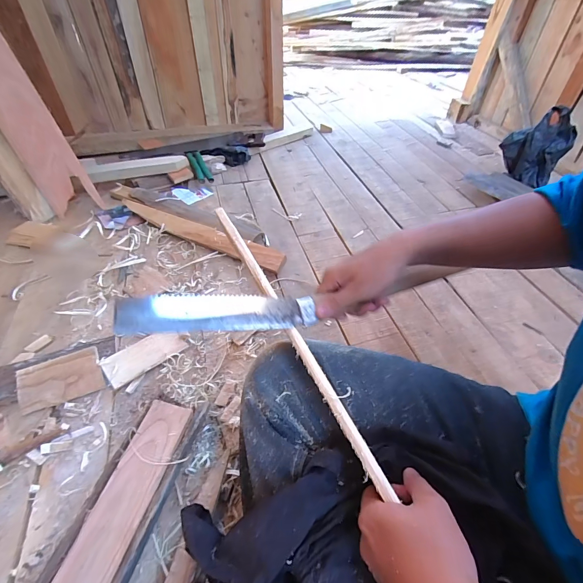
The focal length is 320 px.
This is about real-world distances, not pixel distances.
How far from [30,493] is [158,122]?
1267 millimetres

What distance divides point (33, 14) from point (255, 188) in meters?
0.899

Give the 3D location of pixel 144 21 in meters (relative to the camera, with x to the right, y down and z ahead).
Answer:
(-0.497, -0.915, 1.093)

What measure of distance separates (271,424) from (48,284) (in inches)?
27.74

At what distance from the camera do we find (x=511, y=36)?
121.8 centimetres

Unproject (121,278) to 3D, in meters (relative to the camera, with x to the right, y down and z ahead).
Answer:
(-0.396, -0.030, 0.750)

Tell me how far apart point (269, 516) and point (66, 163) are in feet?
3.412

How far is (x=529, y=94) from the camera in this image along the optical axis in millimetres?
1227

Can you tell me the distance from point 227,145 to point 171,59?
36.3cm

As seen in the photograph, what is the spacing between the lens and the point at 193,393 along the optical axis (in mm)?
548

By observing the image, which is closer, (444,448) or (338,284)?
(444,448)

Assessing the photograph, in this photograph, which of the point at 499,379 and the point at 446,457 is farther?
the point at 499,379

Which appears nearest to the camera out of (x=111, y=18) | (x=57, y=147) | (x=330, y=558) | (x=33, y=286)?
(x=330, y=558)

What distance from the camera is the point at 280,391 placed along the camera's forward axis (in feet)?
1.176

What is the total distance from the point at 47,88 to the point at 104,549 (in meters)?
1.468

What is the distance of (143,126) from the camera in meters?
1.256

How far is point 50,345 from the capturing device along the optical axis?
62.0 cm

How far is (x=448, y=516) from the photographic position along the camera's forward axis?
0.238 metres

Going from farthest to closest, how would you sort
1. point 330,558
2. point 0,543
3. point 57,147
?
1. point 57,147
2. point 0,543
3. point 330,558

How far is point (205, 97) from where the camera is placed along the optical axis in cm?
125.4

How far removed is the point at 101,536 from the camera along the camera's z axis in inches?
14.55

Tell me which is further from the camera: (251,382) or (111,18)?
(111,18)

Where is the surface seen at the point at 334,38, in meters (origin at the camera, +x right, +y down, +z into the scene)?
(0.307, -1.821, 2.320)
